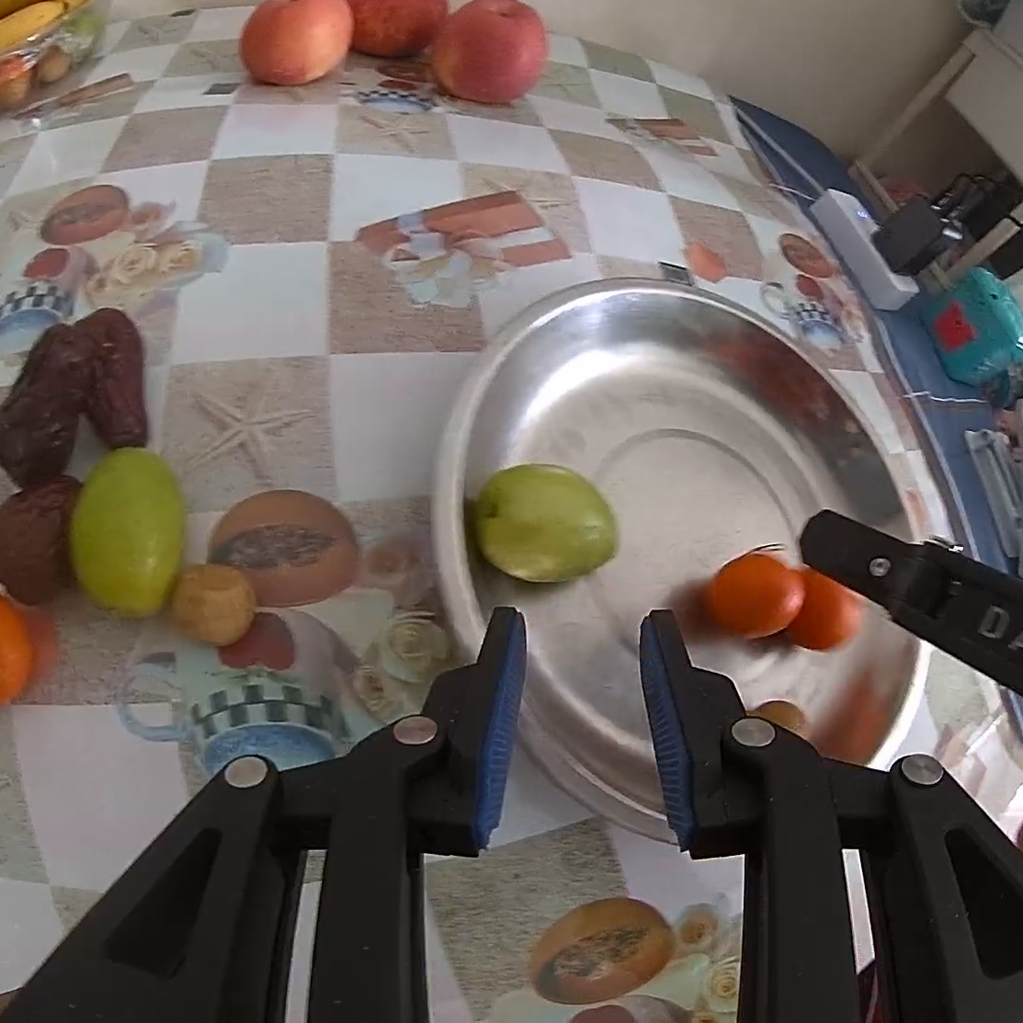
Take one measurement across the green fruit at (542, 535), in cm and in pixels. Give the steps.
Actual span: about 3.6 cm
Endpoints: (542, 464), (542, 583)
Span in the image = 583 - 464 = 119 px
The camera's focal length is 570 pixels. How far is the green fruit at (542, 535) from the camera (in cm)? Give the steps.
Depth = focal length * actual span / span in the image = 570 * 3.6 / 119 = 17.2 cm
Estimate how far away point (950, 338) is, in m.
0.397
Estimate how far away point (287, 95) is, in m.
0.241
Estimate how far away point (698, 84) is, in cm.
42.2
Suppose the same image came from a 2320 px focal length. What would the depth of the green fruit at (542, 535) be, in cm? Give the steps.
Depth = focal length * actual span / span in the image = 2320 * 3.6 / 119 = 70.2 cm
